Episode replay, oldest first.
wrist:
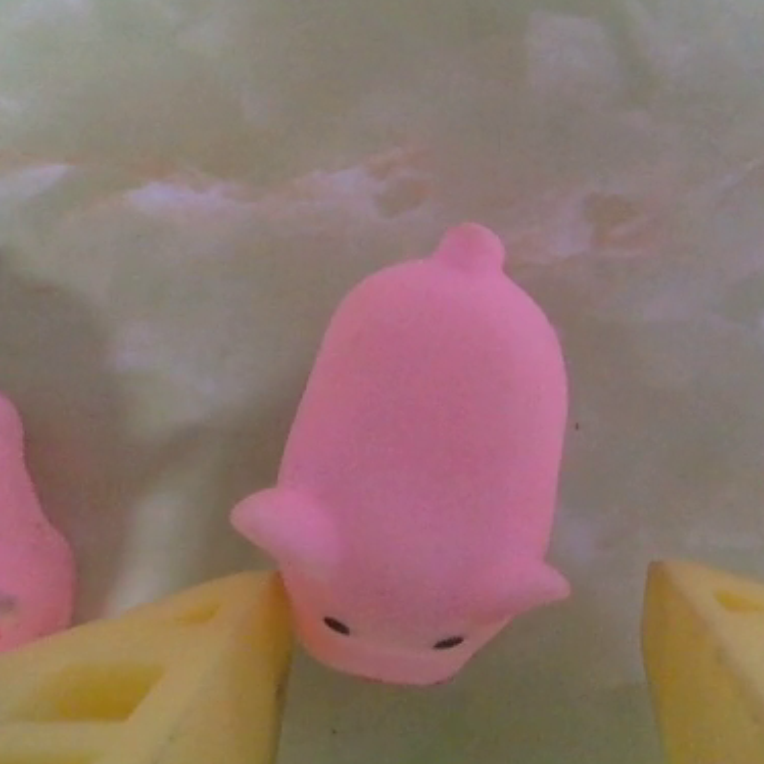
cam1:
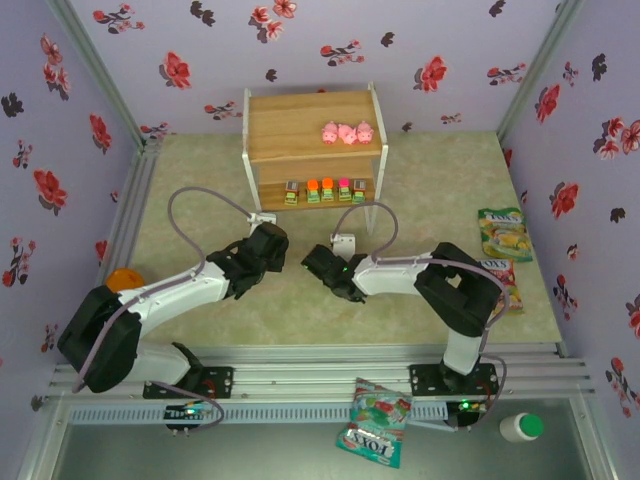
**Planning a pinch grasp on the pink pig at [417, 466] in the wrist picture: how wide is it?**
3.5 centimetres

